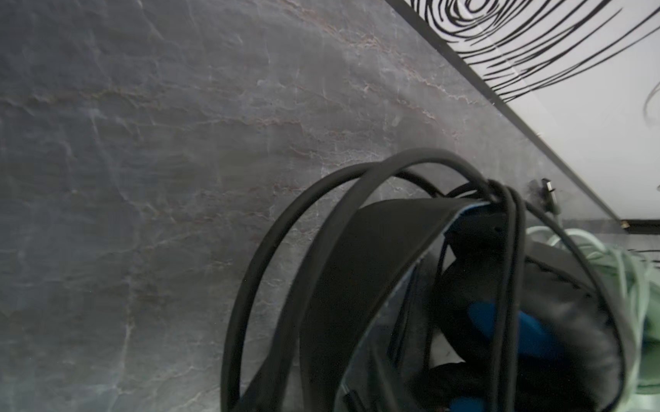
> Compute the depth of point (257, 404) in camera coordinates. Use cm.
7.2 cm
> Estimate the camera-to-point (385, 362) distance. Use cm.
7.8 cm
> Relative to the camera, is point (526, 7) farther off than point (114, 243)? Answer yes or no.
yes
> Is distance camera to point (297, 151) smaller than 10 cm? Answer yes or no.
no
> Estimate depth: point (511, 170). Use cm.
28.6 cm
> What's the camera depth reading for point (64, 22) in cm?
9.4 cm
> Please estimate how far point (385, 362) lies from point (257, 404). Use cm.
3.9 cm
